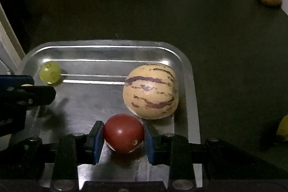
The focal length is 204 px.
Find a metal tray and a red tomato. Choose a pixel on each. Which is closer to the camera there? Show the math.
Metal tray: at (191, 86), depth ~ 19.9 cm
Red tomato: at (124, 133), depth ~ 13.1 cm
Depths: 13.1 < 19.9
Closer: red tomato
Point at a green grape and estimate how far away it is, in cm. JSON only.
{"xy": [50, 72], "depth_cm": 21.6}
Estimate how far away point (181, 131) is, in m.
0.177
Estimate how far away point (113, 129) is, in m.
0.134
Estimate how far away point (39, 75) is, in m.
0.222
